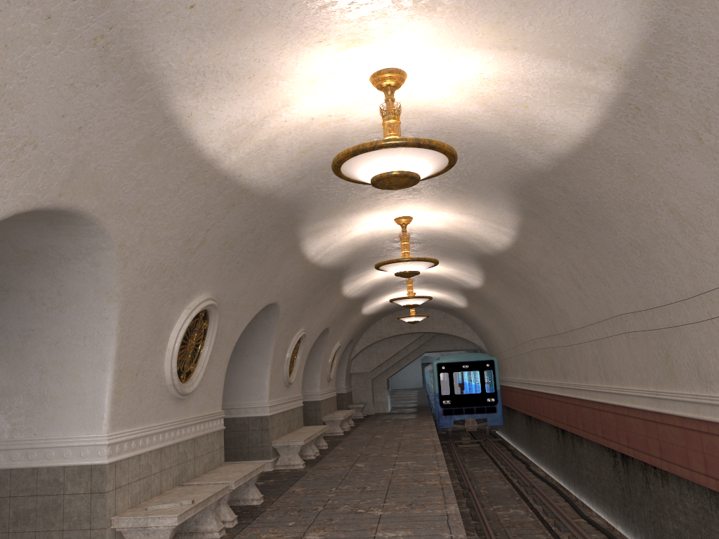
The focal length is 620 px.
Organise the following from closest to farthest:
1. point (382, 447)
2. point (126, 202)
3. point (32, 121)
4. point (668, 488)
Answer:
1. point (32, 121)
2. point (126, 202)
3. point (668, 488)
4. point (382, 447)

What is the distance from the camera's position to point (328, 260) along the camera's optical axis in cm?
1084

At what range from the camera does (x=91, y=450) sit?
551 cm

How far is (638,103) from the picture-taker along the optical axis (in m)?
4.48

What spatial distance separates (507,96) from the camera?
526 cm

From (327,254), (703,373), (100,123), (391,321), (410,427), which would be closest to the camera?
(100,123)

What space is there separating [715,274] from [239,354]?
8232 mm

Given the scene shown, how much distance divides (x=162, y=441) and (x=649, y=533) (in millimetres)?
6436

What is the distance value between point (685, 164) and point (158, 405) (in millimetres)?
5456

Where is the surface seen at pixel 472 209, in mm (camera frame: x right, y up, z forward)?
(1616, 861, 8931)

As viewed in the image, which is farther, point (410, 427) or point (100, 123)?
point (410, 427)

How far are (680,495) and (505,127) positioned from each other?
4776mm

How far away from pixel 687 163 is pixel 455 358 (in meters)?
16.7

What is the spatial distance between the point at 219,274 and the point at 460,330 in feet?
57.1

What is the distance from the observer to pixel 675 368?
6.77m

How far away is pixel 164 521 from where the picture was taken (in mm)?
5419

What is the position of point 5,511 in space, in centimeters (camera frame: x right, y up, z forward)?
(-313, -213, 549)

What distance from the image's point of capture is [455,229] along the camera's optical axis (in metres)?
10.4

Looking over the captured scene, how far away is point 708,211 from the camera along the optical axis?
4883 millimetres

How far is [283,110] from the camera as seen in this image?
17.2 feet

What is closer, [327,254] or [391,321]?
[327,254]

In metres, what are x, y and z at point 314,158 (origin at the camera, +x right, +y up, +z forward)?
(-0.47, 1.15, 6.49)

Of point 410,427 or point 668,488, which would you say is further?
point 410,427
